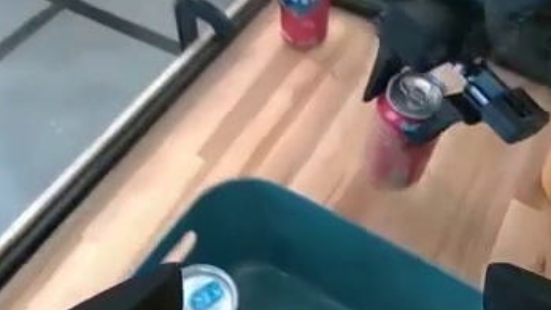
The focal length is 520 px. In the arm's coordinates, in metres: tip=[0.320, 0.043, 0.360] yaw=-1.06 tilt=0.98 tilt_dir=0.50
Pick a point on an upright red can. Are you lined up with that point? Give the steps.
Upright red can: at (407, 126)
Spot straight below the gripper: below the picture
Error right in the picture: about 0.089 m
Error up in the picture: about 0.262 m
Picture right, in the arm's axes = (cos(yaw), sin(yaw)) = (cos(-1.06), sin(-1.06)) = (0.489, -0.872)
Picture up, in the arm's axes = (-sin(yaw), cos(yaw)) = (0.872, 0.489)
Move = error right * picture right + error up * picture up = 0.089 * (0.489, -0.872) + 0.262 * (0.872, 0.489) = (0.272, 0.051) m
New position = tip + move = (0.320, 0.043) + (0.272, 0.051) = (0.592, 0.094) m
Length of the move = sqrt(0.272^2 + 0.051^2) = 0.277 m
Lined up (within 0.02 m)? 0.277 >= 0.02, so no
